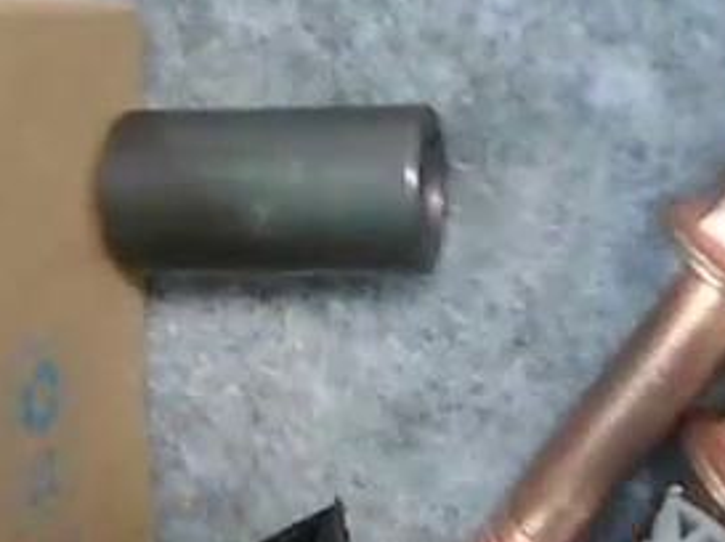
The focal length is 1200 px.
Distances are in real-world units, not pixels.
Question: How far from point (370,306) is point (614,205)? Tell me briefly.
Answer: The distance of point (614,205) from point (370,306) is about 3.0 cm.

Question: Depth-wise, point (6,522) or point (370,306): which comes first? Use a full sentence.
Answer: The nearer to the camera, of point (6,522) and point (370,306), is point (6,522).

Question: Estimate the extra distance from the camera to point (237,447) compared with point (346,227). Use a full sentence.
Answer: Along the optical axis, point (237,447) is offset behind point (346,227) by 2.4 cm.

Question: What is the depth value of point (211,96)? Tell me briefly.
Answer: Looking through the camera, point (211,96) is about 13.7 cm away.

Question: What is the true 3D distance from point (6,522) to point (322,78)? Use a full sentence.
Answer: The segment joining point (6,522) and point (322,78) has a length of 5.7 cm.

